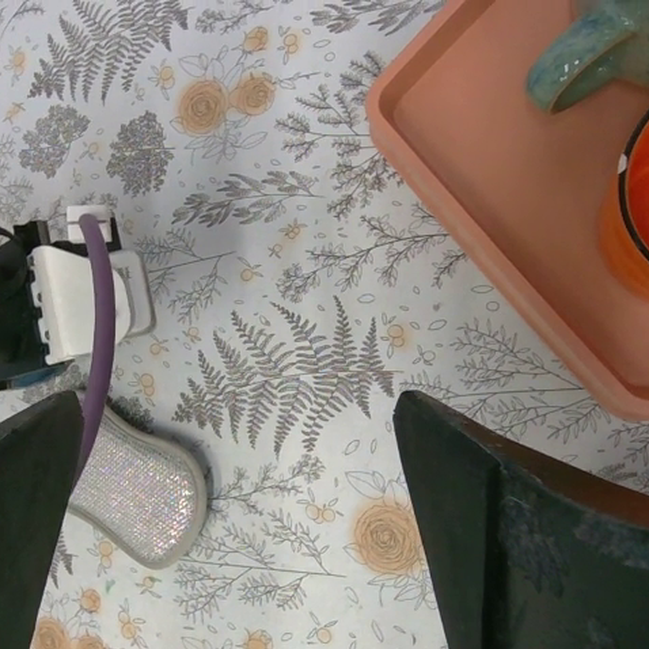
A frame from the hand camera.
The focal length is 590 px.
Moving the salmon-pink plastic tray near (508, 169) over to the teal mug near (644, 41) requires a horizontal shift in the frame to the right.
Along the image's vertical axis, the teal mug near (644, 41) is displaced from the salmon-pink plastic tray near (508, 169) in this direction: up.
